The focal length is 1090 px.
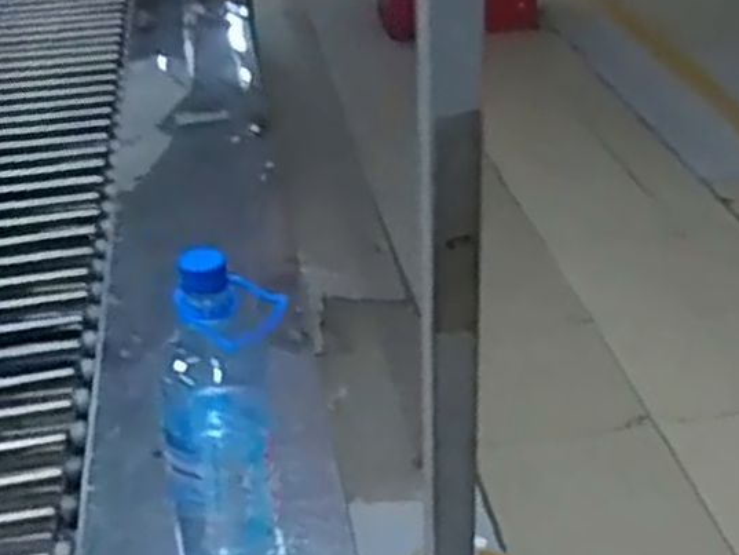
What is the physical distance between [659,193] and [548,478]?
1047 mm

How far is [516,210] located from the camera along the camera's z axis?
8.676 ft

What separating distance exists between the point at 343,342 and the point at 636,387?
2.269 ft

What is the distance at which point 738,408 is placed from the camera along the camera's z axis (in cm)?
214.5

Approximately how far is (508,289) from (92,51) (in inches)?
39.87

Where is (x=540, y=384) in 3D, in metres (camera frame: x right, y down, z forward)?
(0.349, 0.220, 2.213)

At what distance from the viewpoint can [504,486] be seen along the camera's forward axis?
194.6 cm

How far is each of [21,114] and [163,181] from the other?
526 mm

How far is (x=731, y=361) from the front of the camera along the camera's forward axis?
228.0 cm

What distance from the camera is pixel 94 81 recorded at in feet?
6.772

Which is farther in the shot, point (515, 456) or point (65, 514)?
point (515, 456)

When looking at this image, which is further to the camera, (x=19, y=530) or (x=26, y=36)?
(x=26, y=36)

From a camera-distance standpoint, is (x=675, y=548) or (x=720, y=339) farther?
(x=720, y=339)

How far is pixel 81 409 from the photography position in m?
1.112

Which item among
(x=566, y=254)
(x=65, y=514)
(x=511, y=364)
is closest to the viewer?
(x=65, y=514)

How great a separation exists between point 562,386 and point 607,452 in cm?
19.9

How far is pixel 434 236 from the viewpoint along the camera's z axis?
0.609 m

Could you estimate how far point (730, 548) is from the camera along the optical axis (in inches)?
74.29

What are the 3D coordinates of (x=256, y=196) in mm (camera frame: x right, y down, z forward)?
(-169, -122, 1659)

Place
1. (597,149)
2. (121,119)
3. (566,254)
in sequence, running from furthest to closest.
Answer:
(597,149)
(566,254)
(121,119)

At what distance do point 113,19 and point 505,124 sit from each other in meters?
1.051

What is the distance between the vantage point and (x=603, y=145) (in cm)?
285.9

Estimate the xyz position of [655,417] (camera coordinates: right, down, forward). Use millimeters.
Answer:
(575, 282, 2160)
